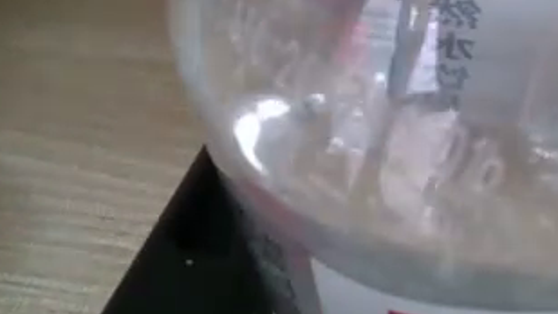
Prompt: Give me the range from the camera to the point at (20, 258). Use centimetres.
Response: The point at (20, 258) sits about 23.4 centimetres away.

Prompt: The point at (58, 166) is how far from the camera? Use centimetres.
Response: Its depth is about 25.0 centimetres.

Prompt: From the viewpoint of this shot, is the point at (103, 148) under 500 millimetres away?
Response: Yes.

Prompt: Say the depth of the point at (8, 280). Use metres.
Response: Around 0.231 metres.

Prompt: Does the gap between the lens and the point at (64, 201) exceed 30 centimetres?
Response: No.

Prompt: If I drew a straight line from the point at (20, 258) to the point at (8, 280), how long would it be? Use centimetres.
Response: Looks like 0.8 centimetres.

